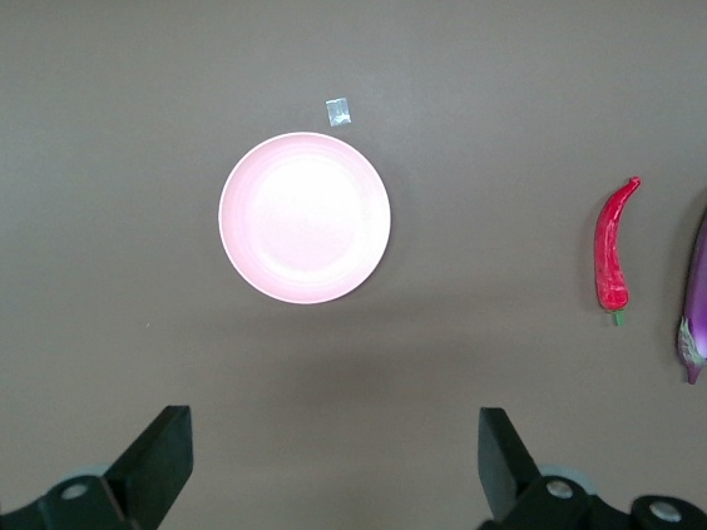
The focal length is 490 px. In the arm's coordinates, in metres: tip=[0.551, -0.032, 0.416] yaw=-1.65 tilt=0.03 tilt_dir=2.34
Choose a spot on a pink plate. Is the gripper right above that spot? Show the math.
Pink plate: pixel (303, 209)
Going straight down, the gripper lands at: (366, 249)
Error right in the picture ≈ -0.072 m
Error up in the picture ≈ 0.046 m
Picture right, in the arm's axes = (cos(yaw), sin(yaw)) = (cos(-1.65), sin(-1.65)) = (-0.079, -0.997)
Picture up, in the arm's axes = (-sin(yaw), cos(yaw)) = (0.997, -0.079)
Move = error right × picture right + error up × picture up = -0.072 × (-0.079, -0.997) + 0.046 × (0.997, -0.079) = (0.052, 0.068) m
Target = tip + move = (0.551, -0.032) + (0.052, 0.068) = (0.603, 0.036) m
Distance to move = √(0.052² + 0.068²) = 0.086 m
Lined up (within 0.02 m)? 0.086 ≥ 0.02, so no
